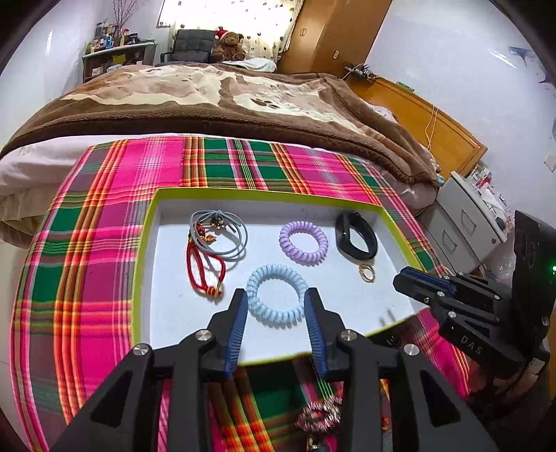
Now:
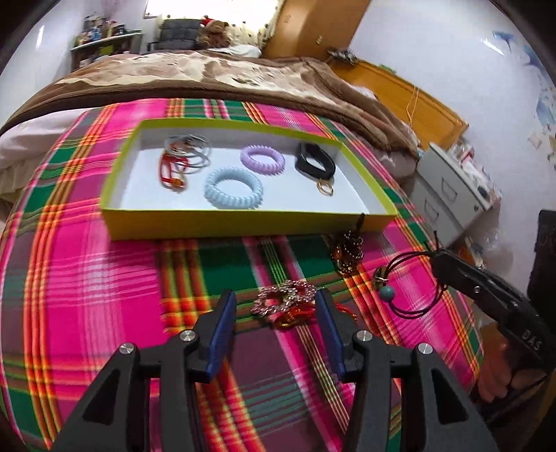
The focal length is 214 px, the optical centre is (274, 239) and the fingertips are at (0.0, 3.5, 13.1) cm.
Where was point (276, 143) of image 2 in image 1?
[316, 213]
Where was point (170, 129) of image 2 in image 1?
[193, 201]
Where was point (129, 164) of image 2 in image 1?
[151, 255]
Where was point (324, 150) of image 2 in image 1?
[365, 219]
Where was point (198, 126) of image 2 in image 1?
[229, 198]
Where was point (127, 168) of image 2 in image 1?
[150, 262]
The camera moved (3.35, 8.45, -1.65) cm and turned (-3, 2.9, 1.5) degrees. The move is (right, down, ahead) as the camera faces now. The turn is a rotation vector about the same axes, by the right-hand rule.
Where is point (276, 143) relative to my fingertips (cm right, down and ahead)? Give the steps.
In image 1: (316, 213)
Lens distortion: too large to triangulate
Estimated depth ~ 26.6 cm
Right of the camera ~ 0.3 cm
Down from the camera ~ -12.8 cm
From the fingertips = (right, down, depth) - fingertips = (0.3, -12.8, 26.6) - (0.0, 3.5, 13.1) = (0.3, -16.3, 13.5) cm
Is that point where the fingertips would close? no
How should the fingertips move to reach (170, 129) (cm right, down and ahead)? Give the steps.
In image 1: (193, 201)
Lens distortion: too large to triangulate
Estimated depth ~ 20.6 cm
Right of the camera ~ -12.3 cm
Down from the camera ~ -12.9 cm
From the fingertips = (right, down, depth) - fingertips = (-12.3, -12.9, 20.6) - (0.0, 3.5, 13.1) = (-12.3, -16.4, 7.5) cm
Is that point where the fingertips would close? no
